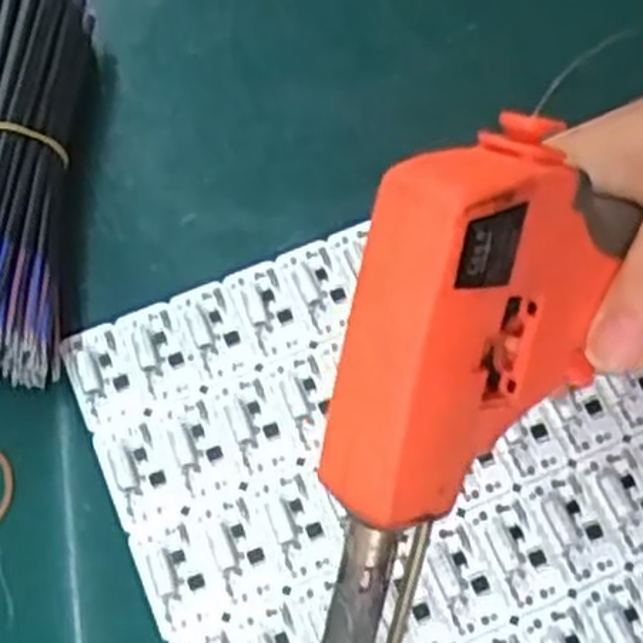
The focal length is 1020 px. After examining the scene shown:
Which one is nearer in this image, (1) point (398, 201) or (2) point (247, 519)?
(1) point (398, 201)

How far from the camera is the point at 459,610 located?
313mm

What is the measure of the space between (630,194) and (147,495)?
172mm

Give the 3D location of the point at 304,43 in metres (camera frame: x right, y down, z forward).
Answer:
(-0.007, -0.107, 0.388)

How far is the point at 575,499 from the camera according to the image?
0.33 m

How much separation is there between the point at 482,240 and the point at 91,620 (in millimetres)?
175

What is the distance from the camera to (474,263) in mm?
218

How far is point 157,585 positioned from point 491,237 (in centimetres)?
15.9

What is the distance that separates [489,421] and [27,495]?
0.523 ft

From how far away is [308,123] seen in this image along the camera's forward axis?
377 millimetres

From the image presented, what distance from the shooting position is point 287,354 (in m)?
0.34

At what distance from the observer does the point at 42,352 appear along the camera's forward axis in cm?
31.7

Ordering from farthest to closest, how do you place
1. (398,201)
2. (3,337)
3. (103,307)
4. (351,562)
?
(103,307) > (3,337) > (351,562) > (398,201)

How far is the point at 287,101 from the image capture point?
1.242 ft

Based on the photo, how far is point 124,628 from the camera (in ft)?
1.01

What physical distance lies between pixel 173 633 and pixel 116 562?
0.03 metres

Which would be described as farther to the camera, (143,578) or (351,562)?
(143,578)

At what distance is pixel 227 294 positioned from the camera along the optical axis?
0.35 metres

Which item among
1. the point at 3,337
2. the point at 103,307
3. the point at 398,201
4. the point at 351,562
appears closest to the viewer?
the point at 398,201

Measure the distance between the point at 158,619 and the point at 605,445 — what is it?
0.495ft

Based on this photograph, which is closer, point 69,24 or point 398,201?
point 398,201

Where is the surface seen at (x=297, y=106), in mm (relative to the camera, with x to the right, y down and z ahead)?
(-9, -81, 378)

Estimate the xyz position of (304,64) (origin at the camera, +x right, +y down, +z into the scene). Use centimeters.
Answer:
(-0.7, -9.8, 38.5)
